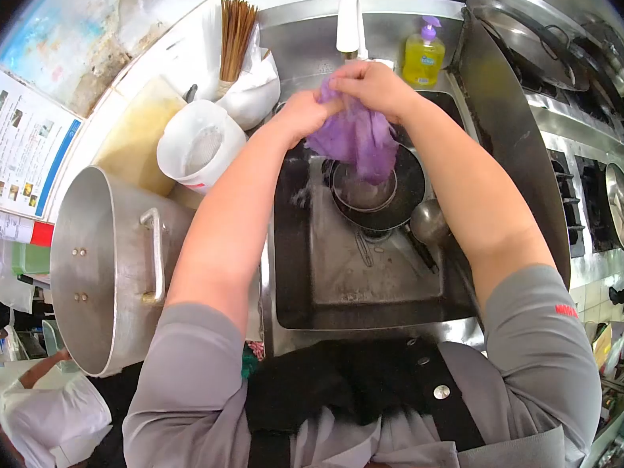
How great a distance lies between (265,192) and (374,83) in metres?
0.21

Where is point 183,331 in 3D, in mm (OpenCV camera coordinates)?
(-115, 86, 183)

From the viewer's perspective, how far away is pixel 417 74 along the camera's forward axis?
0.44 m

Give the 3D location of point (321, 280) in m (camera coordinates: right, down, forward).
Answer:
(0.029, 0.142, 0.743)

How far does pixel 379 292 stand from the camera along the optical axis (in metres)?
0.70

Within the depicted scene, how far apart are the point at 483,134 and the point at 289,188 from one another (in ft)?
1.88

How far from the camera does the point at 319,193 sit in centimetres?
76.9

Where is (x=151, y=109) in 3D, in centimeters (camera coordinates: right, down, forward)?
(-31.5, -24.3, 35.2)

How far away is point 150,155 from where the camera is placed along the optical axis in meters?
0.42

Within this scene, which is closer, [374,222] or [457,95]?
[457,95]

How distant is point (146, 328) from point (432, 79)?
70.9 cm

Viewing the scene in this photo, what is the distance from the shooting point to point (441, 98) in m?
0.46

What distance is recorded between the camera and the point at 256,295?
0.45m

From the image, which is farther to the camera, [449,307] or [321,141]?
[449,307]

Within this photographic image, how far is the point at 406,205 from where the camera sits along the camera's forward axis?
66.8cm

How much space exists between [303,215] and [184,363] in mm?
602

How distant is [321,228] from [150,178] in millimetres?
515

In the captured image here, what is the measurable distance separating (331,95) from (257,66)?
18.0cm

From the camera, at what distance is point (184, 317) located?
0.19m

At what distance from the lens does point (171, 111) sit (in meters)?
0.39
